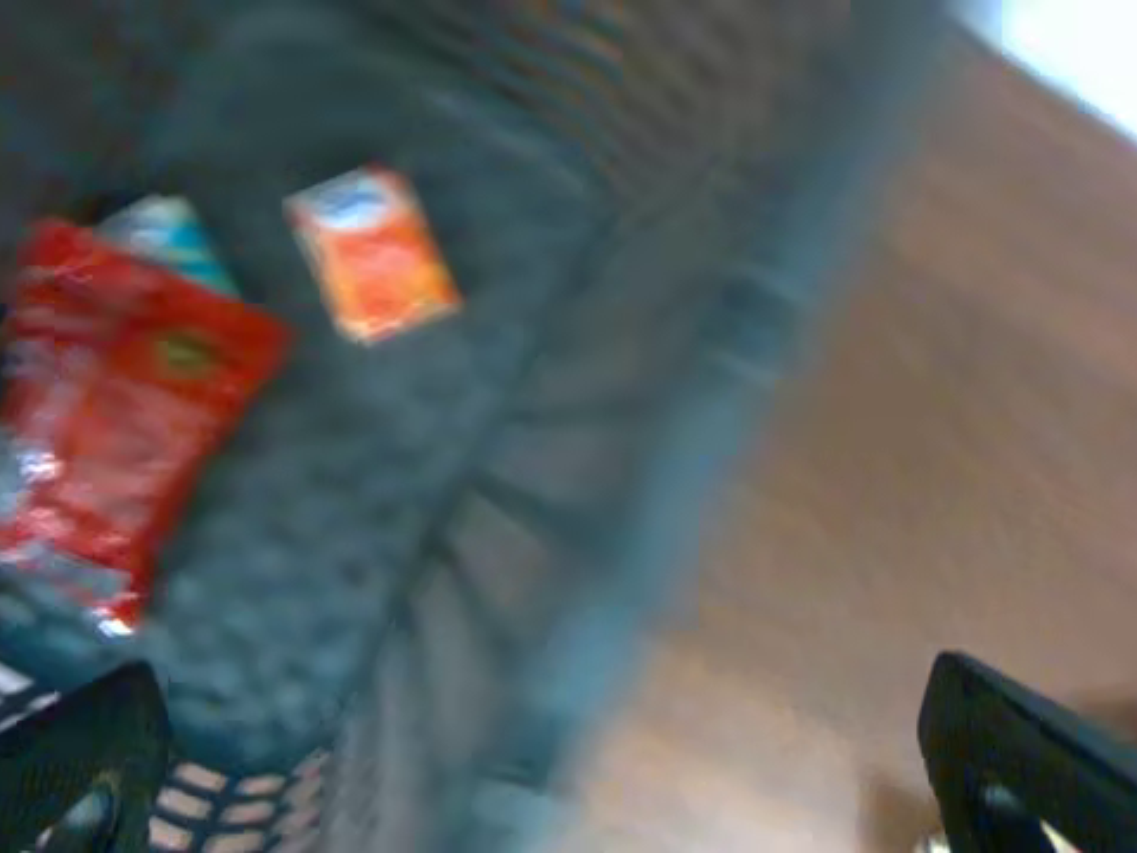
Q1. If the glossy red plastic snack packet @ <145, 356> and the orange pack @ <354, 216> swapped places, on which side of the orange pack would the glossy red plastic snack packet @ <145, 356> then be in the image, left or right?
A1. right

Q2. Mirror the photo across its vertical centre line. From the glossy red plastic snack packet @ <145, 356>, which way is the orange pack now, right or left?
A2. left

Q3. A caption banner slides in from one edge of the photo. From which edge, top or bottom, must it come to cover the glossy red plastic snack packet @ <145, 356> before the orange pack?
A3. bottom

